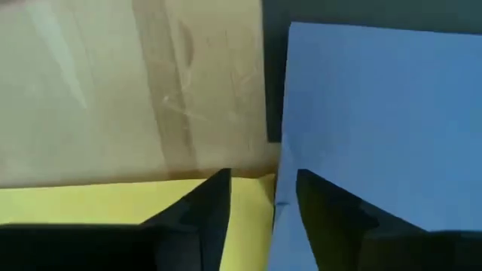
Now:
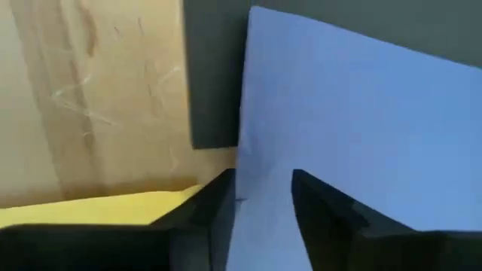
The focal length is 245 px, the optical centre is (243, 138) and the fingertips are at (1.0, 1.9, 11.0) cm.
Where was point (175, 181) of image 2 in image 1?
[252, 169]
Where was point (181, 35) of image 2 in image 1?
[260, 42]
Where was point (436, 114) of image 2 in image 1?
out of view
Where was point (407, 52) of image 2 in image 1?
out of view
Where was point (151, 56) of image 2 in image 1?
[235, 63]
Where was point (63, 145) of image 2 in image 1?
[169, 137]
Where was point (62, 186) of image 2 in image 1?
[168, 168]
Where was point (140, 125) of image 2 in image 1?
[225, 121]
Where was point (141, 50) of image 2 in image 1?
[227, 58]
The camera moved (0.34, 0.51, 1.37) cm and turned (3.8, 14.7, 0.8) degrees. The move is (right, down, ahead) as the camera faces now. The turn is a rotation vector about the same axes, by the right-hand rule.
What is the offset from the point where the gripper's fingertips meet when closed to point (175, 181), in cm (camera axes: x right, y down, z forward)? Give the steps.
Match in image 1: (252, 169)
Lens distortion: small
Without the rotation = (252, 169) rotated by (-3.8, -14.7, -0.8) degrees = (189, 187)
Shift in x = 189 − 175 = 14 px
Pixels from centre = 189 − 243 = -54 px
Depth = (focal length × move right − pixels from centre × move ahead) / shift = (245 × 0.34 − (-54) × 1.37) / 14 = (83.3 − (-73.98)) / 14 = 157.28 / 14 = 11.2 cm
Right of the camera = (x − centre x) × depth / focal length = (175 − 243) × 11.2 / 245 = -3.1 cm
Down from the camera = (y − centre y) × depth / focal length = (181 − 138) × 11.2 / 245 = 2.0 cm
From the fingertips = (right, down, depth) − fingertips = (-3.1, 2.0, 11.2) − (1.0, 1.9, 11.0) = (-4.1, 0.1, 0.2) cm
Would closing now pinch that exact spot? maybe
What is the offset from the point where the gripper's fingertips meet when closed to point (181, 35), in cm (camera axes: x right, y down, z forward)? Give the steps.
Match in image 1: (260, 42)
Lens distortion: small
Without the rotation = (260, 42) rotated by (-3.8, -14.7, -0.8) degrees = (196, 59)
Shift in y = 59 − 35 = 24 px
Pixels from centre = 59 − 138 = -79 px
Depth = (focal length × move down − pixels from centre × move ahead) / shift = (245 × 0.51 − (-79) × 1.37) / 24 = (124.95 − (-108.23)) / 24 = 233.18 / 24 = 9.7 cm
Right of the camera = (x − centre x) × depth / focal length = (181 − 243) × 9.7 / 245 = -2.5 cm
Down from the camera = (y − centre y) × depth / focal length = (35 − 138) × 9.7 / 245 = -4.1 cm
From the fingertips = (right, down, depth) − fingertips = (-2.5, -4.1, 9.7) − (1.0, 1.9, 11.0) = (-3.5, -6.0, -1.3) cm
Would closing now pinch that exact spot? no
